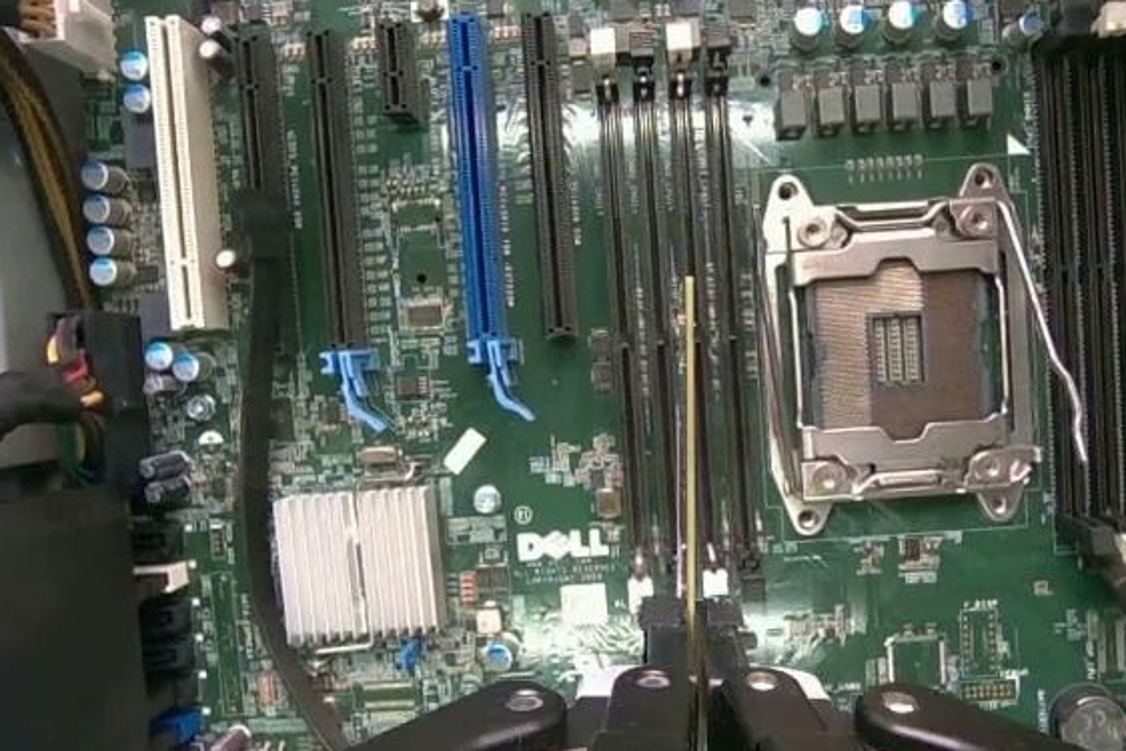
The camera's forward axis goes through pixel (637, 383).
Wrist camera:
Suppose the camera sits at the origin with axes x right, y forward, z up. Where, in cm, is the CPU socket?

(7.4, 22.6, 1.1)

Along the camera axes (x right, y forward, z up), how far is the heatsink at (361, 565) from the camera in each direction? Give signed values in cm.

(-7.9, 22.6, -5.2)

